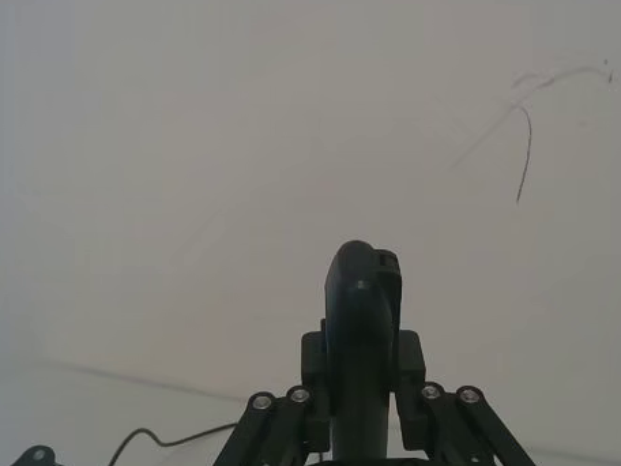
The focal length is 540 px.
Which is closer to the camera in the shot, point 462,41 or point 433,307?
point 462,41

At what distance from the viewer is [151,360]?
0.851 meters

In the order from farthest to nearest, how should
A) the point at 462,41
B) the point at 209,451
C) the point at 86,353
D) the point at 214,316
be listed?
the point at 86,353 → the point at 214,316 → the point at 209,451 → the point at 462,41

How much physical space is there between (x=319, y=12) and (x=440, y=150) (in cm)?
21.9

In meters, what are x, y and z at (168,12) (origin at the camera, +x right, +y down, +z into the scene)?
(-0.184, -0.285, 0.708)

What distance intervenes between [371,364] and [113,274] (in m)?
0.759

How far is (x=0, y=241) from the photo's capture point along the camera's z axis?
906 millimetres

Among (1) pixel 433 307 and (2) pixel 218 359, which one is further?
(2) pixel 218 359

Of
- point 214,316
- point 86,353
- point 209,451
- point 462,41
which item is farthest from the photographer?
point 86,353

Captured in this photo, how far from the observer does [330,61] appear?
0.650m

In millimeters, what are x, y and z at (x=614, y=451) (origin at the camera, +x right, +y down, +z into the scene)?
(375, 270, 630)

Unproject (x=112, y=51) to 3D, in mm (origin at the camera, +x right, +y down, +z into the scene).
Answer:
(-271, -249, 750)

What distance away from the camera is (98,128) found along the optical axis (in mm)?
785

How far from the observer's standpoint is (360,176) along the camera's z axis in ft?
2.189

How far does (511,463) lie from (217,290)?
0.679 meters

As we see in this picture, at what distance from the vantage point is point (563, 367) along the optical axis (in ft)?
2.067

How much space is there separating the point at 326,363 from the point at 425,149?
51.3cm

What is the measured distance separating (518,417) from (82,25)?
78.5cm

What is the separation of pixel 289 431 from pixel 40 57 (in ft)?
2.678

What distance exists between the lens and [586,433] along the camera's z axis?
0.639 metres

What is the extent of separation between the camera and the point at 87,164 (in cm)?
80.7

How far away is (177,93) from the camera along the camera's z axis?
730 millimetres

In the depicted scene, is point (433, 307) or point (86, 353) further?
point (86, 353)
